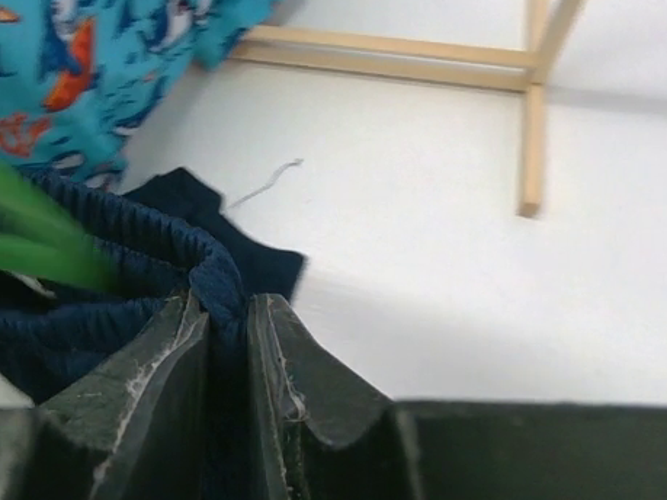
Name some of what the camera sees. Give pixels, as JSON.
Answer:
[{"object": "navy waistband", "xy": [224, 260]}]

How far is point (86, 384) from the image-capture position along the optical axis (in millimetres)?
84

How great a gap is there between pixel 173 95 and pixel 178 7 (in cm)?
11.1

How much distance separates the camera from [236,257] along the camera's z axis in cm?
52.0

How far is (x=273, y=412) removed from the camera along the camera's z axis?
0.082 metres

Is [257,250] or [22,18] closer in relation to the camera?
[22,18]

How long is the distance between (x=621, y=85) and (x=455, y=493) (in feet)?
2.157

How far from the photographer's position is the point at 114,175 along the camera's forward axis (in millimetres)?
499

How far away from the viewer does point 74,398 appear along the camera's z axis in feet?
0.256

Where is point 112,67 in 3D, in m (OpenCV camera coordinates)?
(-0.161, -0.133, 0.435)

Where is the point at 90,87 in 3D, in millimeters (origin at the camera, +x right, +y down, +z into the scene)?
(-170, -114, 416)

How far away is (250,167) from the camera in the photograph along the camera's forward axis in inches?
22.33

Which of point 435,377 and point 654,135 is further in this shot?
point 654,135

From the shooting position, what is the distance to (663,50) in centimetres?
63.4

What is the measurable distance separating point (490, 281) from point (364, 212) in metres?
0.116

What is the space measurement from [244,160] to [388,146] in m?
0.132

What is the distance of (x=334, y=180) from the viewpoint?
22.18 inches

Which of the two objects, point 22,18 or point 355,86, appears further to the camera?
point 355,86
